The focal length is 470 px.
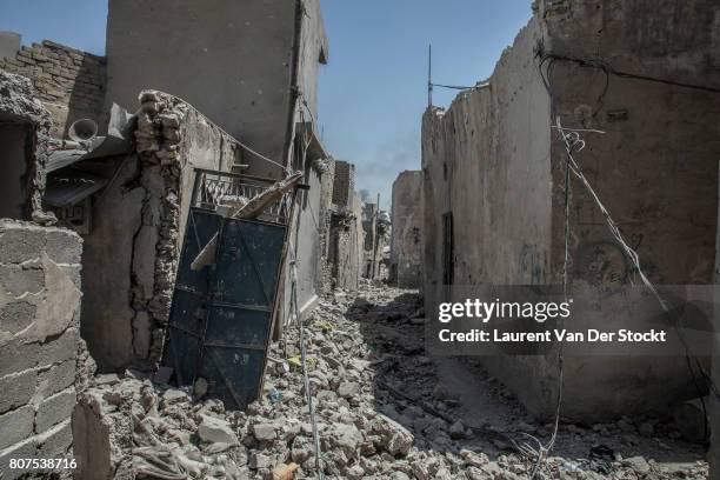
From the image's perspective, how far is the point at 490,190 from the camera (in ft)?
21.8

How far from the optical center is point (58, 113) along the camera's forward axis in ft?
23.9

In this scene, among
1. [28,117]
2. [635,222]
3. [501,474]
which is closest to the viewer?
[28,117]

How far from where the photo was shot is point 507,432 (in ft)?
15.3

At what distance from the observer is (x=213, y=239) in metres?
4.73

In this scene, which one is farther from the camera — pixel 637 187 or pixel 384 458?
pixel 637 187

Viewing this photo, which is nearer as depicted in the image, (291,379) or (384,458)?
(384,458)

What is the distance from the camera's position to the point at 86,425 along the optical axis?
2.74 meters

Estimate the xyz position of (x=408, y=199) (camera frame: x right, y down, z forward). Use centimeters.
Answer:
(233, -194, 2219)

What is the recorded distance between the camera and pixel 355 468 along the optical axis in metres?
3.60

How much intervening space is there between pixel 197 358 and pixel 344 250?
37.0 ft

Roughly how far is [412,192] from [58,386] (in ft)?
66.0

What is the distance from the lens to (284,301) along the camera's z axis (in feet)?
23.2

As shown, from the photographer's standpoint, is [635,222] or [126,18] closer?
[635,222]

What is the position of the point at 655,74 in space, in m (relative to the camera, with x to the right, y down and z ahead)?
(3.01, -1.68, 4.73)

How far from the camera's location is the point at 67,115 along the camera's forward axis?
7359 mm

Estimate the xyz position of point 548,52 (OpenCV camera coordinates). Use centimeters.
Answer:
(193, -191, 475)

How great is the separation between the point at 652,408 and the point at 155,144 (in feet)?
19.1

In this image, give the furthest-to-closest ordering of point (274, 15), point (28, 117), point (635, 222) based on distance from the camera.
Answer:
point (274, 15) → point (635, 222) → point (28, 117)

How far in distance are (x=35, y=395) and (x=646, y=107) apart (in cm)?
565

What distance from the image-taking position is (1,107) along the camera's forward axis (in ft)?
8.19

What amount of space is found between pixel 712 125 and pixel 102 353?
6889 mm

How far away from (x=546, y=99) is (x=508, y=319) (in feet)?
8.89
